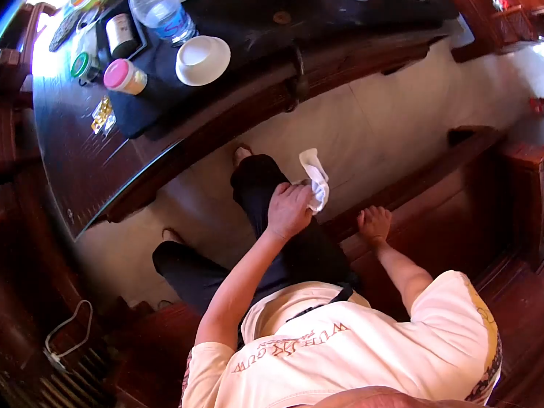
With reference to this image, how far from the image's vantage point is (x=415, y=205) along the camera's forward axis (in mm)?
606

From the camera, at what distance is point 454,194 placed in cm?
60.3

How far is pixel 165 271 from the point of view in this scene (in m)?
0.586

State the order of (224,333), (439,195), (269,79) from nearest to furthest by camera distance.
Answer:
1. (224,333)
2. (269,79)
3. (439,195)

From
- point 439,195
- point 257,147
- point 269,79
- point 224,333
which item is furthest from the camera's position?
point 257,147

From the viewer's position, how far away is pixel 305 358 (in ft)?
0.639

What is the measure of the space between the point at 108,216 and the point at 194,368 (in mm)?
616

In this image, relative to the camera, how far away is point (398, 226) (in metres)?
0.615

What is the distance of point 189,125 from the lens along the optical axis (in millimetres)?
416

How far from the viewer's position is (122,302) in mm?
1181

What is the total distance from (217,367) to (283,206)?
314 mm

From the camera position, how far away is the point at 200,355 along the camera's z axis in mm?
259

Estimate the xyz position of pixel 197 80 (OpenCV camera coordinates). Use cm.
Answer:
(-13.9, -22.0, 34.6)

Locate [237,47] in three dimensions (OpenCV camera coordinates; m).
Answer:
(-0.071, -0.286, 0.337)

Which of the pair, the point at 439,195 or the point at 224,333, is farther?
the point at 439,195

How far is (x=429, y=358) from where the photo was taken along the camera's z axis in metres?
0.124

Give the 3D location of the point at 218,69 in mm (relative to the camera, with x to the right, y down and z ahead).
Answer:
(-101, -235, 338)

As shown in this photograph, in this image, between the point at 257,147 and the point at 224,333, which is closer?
the point at 224,333

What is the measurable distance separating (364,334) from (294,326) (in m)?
0.130

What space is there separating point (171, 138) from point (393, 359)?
1.634 ft

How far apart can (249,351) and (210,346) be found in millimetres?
62

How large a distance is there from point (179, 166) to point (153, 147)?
0.841ft
